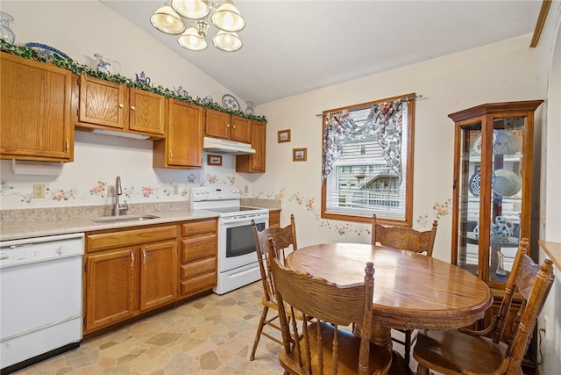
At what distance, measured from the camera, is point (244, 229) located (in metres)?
3.17

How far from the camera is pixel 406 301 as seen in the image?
1089 mm

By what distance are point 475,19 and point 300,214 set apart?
8.43ft

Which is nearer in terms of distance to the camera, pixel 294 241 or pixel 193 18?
pixel 193 18

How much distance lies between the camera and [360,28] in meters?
2.29

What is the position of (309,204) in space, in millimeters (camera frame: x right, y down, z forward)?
(387, 220, 3418)

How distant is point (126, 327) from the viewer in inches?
89.9

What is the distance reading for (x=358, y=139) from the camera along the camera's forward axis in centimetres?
300

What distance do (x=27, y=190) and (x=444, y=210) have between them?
145 inches

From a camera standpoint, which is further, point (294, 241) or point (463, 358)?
point (294, 241)

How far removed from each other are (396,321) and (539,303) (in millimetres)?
491

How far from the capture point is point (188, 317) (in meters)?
2.45

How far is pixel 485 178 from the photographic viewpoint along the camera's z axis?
6.46 feet

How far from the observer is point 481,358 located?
1.22m

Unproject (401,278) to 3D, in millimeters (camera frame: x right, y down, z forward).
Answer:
(625, 473, 1345)

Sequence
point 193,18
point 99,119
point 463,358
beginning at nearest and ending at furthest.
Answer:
1. point 463,358
2. point 193,18
3. point 99,119

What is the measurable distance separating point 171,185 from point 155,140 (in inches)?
22.2

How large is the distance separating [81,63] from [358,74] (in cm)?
282

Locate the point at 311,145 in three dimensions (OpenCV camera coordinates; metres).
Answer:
(0.41, -0.55, 3.40)

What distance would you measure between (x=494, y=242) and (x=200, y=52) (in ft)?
11.3

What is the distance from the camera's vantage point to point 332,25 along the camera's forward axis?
7.57 feet

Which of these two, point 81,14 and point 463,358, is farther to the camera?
point 81,14

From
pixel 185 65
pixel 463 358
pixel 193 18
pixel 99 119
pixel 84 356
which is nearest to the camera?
pixel 463 358
